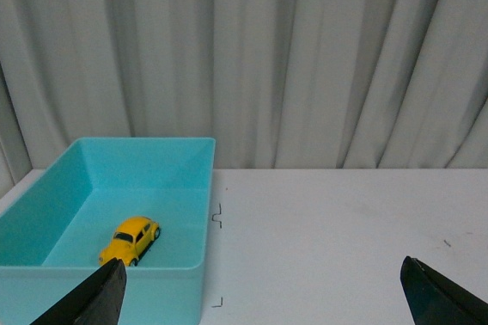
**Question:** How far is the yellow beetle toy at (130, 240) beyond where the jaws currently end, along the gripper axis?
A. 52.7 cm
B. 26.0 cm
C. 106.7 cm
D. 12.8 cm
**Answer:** B.

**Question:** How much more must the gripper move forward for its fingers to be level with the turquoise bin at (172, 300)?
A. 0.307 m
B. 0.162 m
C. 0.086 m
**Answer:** B.

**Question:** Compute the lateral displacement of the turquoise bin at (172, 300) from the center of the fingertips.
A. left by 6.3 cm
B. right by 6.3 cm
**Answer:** A.

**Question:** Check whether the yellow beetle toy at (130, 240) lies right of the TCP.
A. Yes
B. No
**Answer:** B.

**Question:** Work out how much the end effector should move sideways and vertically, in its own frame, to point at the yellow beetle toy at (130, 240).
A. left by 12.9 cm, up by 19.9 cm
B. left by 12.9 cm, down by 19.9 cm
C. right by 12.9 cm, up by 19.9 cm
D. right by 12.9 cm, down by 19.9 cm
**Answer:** B.

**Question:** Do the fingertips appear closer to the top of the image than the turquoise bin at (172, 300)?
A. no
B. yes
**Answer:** B.

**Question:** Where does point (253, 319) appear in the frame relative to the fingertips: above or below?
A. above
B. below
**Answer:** B.

